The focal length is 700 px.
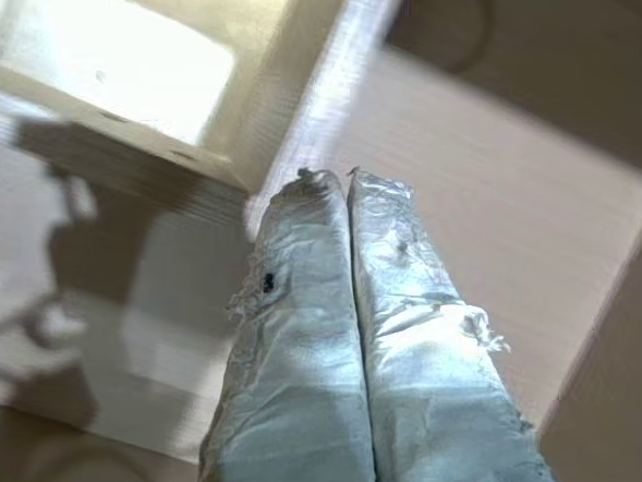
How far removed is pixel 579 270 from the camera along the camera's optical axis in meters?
0.472

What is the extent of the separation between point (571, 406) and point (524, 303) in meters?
0.069

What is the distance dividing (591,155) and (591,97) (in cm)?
3.6

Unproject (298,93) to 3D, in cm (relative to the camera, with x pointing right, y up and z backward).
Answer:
(-1.0, 6.4, -31.1)

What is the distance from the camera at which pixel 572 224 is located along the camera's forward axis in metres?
0.465

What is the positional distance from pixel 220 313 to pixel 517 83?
227 millimetres

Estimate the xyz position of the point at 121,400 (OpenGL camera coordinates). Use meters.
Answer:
(-0.119, -0.095, -0.419)

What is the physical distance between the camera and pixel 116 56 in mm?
396

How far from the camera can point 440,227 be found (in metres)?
0.450

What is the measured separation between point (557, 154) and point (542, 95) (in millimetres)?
38

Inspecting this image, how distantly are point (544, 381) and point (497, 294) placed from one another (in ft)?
0.228

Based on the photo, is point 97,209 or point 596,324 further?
point 596,324

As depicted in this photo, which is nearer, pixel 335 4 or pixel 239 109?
pixel 335 4

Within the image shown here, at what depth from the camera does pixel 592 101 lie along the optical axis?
450 millimetres

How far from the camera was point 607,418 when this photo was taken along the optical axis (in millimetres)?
424

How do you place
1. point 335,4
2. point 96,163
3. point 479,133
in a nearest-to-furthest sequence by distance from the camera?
point 335,4, point 96,163, point 479,133

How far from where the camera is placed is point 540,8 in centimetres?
43.0

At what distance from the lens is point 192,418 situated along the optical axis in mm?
434

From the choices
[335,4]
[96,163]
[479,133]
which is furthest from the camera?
[479,133]

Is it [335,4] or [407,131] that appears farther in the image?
[407,131]

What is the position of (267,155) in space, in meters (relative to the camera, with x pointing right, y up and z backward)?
(-0.024, 0.038, -0.317)

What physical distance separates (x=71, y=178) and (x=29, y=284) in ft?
0.212

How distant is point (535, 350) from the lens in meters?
0.477
